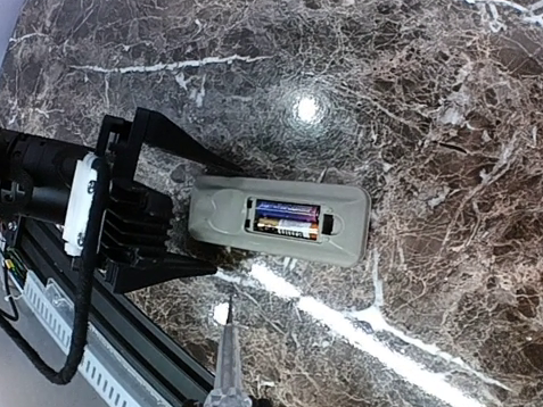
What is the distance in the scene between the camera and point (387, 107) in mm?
238

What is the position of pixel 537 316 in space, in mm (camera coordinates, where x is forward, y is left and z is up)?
(186, -158, -63)

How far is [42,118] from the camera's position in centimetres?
43.8

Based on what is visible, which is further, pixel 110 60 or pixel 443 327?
pixel 110 60

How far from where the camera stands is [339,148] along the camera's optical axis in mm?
252

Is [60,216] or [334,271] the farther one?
[334,271]

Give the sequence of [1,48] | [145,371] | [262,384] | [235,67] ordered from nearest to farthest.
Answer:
1. [262,384]
2. [235,67]
3. [145,371]
4. [1,48]

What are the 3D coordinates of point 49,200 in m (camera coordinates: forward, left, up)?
(0.210, 0.134, 0.003)

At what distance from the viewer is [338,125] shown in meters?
0.253

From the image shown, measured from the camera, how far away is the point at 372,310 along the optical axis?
0.236 m

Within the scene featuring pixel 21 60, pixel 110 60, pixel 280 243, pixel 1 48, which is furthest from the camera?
pixel 1 48

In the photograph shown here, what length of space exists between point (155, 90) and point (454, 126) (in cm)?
25.2

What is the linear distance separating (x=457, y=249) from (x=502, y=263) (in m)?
0.029

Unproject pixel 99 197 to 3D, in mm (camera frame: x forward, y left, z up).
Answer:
(161, 76, 3)

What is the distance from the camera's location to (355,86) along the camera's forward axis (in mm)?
248

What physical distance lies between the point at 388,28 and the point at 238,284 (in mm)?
210

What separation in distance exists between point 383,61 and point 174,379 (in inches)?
11.78

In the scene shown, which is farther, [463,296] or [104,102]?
[104,102]

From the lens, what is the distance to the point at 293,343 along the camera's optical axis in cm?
25.9

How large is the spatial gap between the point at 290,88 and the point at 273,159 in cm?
5.3

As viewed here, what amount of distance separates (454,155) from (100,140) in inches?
8.31

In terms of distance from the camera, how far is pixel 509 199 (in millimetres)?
200

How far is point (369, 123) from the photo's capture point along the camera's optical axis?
243 millimetres
